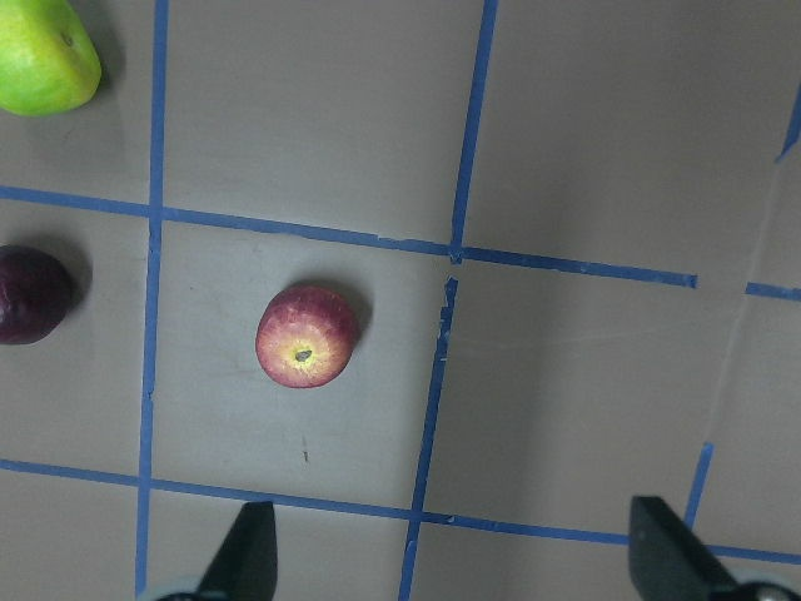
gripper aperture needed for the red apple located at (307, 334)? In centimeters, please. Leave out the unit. 6.9
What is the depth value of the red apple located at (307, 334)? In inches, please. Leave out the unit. 16.3
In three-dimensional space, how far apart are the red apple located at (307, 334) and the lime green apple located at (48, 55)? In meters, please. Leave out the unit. 0.247
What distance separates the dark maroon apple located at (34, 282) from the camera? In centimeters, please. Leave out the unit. 42.3
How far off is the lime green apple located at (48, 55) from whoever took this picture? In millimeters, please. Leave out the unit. 373
